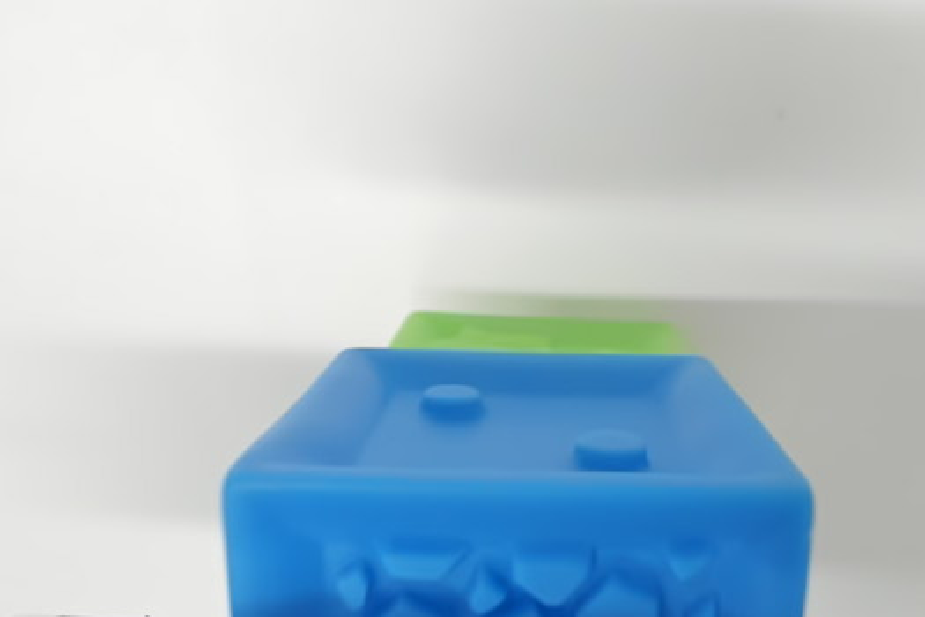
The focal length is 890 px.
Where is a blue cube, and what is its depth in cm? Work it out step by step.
Pixel: (518, 568)
Edges: (231, 591), (804, 591)
Size in the image = 804 - 231 = 573 px
True size: about 5.2 cm
Depth = focal length * true size / size in the image = 890 * 5.2 / 573 = 8.1 cm
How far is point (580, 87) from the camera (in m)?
0.17
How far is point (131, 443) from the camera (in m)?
0.19
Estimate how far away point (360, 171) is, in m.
0.17
